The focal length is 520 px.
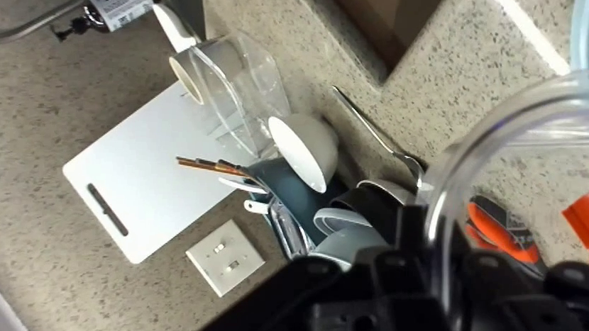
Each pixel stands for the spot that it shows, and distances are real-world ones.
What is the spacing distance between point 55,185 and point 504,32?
94.3 centimetres

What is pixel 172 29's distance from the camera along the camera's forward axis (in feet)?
3.527

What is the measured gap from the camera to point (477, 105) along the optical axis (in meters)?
0.412

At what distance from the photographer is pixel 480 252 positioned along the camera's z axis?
0.130 m

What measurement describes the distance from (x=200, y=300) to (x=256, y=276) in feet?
0.390

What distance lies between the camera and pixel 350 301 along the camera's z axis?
0.377ft

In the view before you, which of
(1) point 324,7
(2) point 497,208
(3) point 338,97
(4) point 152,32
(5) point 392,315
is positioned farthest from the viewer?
(4) point 152,32

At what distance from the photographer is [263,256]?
106.6 cm

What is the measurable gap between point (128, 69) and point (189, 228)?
14.09 inches

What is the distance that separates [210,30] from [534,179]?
0.682 m

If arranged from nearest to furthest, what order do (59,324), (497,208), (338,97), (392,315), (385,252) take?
(392,315)
(385,252)
(497,208)
(338,97)
(59,324)

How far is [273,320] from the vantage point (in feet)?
0.339

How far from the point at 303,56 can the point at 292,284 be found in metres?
0.566

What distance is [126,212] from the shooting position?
1033 millimetres

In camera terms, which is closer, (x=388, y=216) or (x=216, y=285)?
(x=388, y=216)

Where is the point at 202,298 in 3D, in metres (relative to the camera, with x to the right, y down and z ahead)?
(-0.182, 0.266, 1.038)

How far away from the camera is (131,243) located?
102.9cm

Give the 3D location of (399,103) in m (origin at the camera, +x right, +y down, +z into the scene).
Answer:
(0.106, -0.062, 0.518)

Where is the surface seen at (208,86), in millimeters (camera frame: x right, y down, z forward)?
(-134, -125, 845)

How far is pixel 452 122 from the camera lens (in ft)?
1.499

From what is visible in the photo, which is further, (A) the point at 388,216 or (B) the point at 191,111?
(B) the point at 191,111

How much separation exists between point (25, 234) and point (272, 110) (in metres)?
0.560
